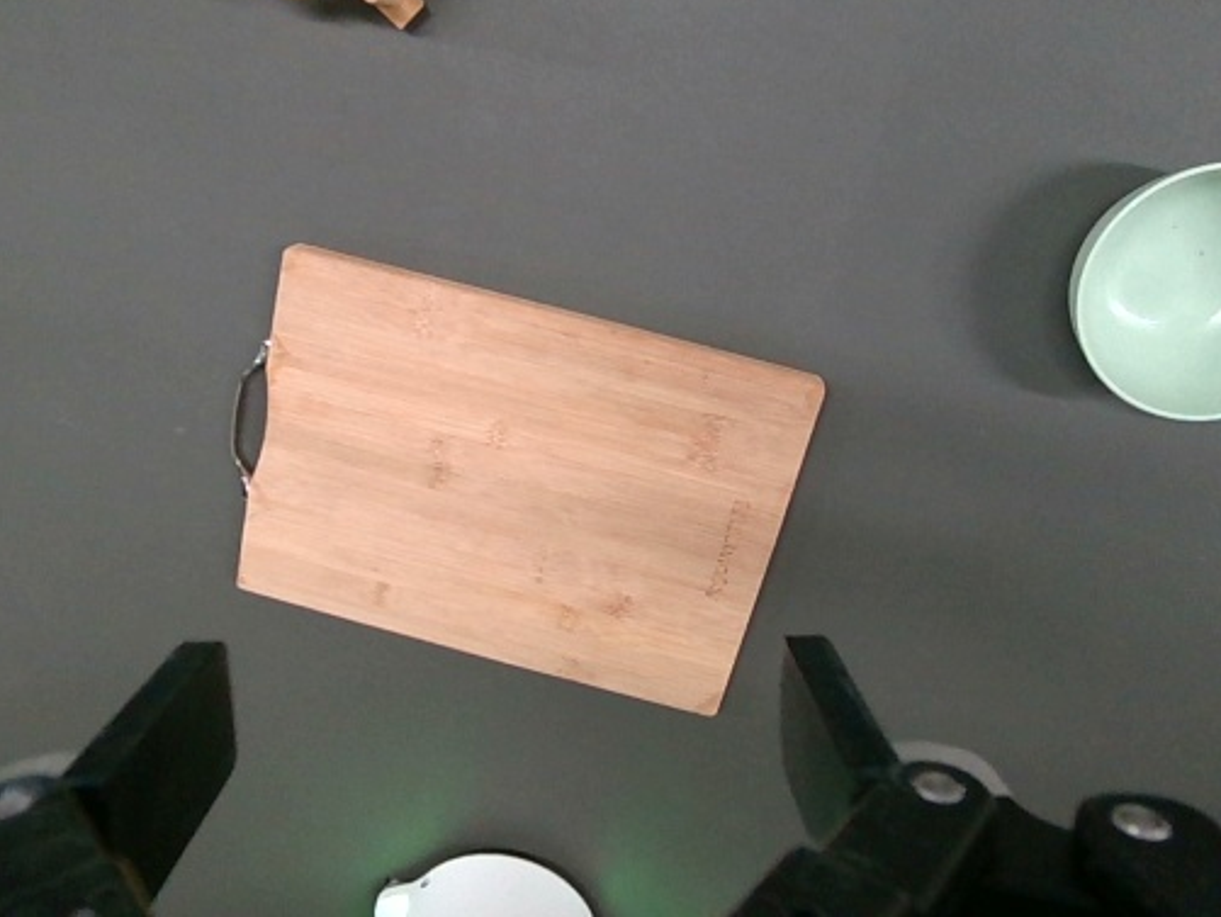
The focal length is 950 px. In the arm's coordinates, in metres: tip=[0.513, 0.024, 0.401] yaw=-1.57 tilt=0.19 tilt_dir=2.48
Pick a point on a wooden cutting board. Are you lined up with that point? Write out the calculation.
Wooden cutting board: at (516, 480)
Spot straight below the gripper: (633, 285)
Error right in the picture ≈ -0.072 m
Error up in the picture ≈ -0.120 m
Picture right, in the arm's axes = (cos(yaw), sin(yaw)) = (cos(-1.57), sin(-1.57)) = (0.001, -1.000)
Picture up, in the arm's axes = (-sin(yaw), cos(yaw)) = (1.000, 0.001)
Move = error right · picture right + error up · picture up = -0.072 · (0.001, -1.000) + (-0.120) · (1.000, 0.001) = (-0.120, 0.072) m
Goal = tip + move = (0.513, 0.024) + (-0.120, 0.072) = (0.393, 0.096) m
Length of the move = √((-0.120)² + 0.072²) = 0.140 m
Lined up (within 0.02 m)? 0.140 ≥ 0.02, so no
